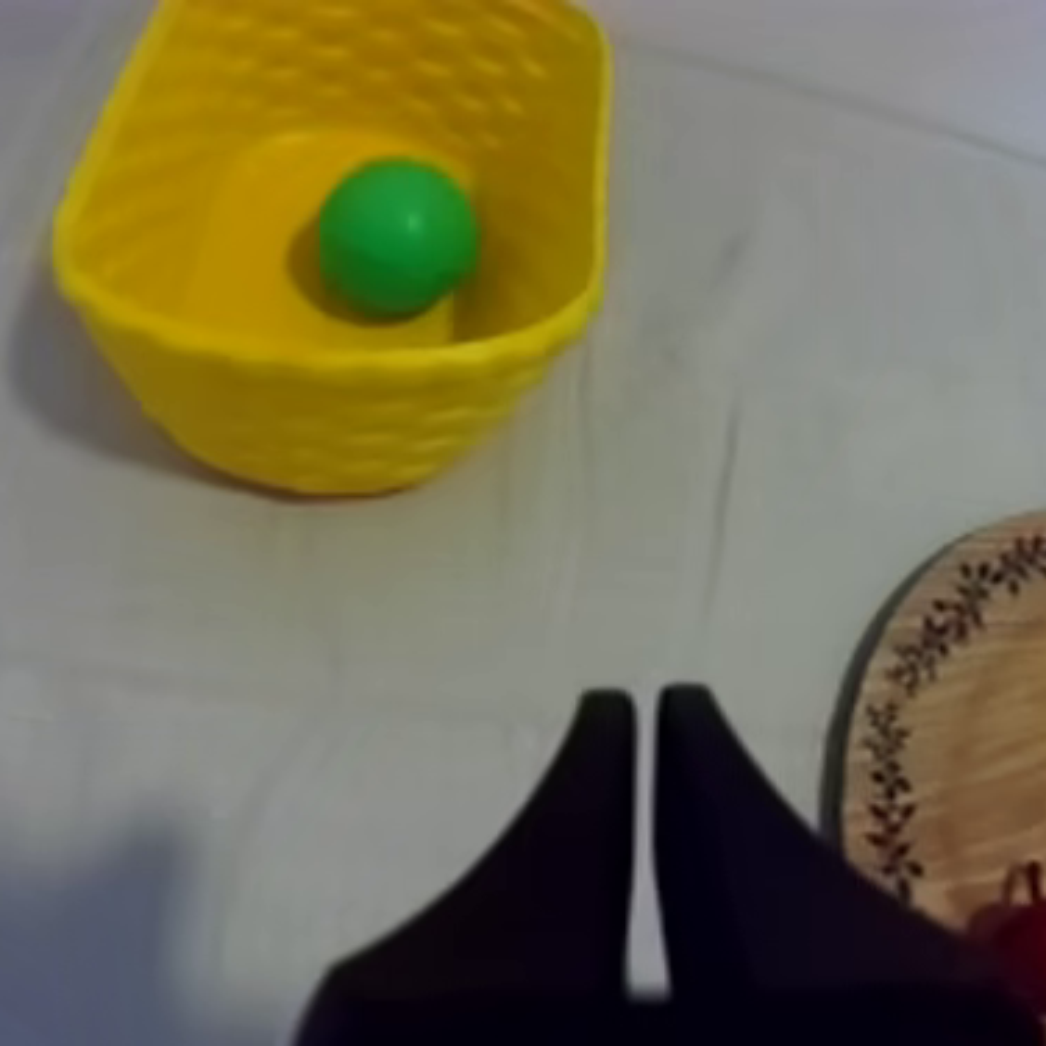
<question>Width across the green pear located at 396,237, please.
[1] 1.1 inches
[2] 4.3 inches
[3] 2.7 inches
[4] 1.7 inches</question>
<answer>3</answer>
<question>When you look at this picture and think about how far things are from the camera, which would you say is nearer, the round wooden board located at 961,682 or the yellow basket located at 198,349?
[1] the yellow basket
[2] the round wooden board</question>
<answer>1</answer>
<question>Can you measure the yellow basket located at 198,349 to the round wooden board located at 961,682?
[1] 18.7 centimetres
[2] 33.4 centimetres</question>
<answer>2</answer>
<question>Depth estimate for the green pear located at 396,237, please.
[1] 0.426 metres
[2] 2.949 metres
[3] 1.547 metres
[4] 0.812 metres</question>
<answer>1</answer>
